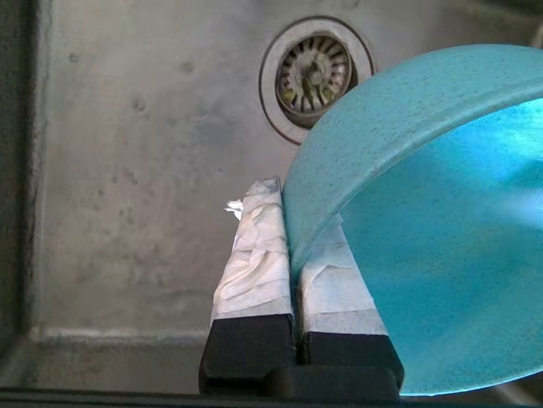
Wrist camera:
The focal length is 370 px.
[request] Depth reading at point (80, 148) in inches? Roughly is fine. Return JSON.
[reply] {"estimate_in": 12}
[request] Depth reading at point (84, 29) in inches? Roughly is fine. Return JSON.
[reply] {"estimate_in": 11}
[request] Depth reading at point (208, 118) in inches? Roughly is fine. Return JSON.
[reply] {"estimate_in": 13}
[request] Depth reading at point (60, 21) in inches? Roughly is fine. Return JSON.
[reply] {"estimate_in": 11}
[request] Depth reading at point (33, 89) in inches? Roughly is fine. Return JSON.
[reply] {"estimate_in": 11}
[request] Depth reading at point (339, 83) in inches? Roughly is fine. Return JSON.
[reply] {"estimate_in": 14}
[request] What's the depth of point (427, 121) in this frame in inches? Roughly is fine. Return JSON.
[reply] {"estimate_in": 4}
